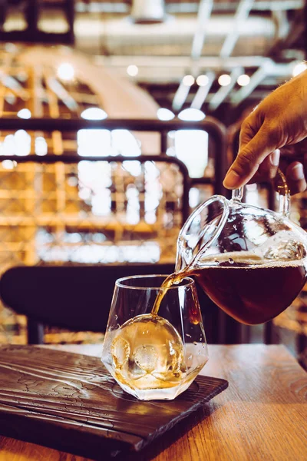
Measured from the camera, the carafe handle @ (278,188) is 27.8 in away.
The physical width of the carafe handle @ (278,188) comes out to 1.5 in.
The picture puts the glass tumbler @ (153,338) at a depth of 23.1 in.
Edge to edge, the glass tumbler @ (153,338) spans 3.1 in.
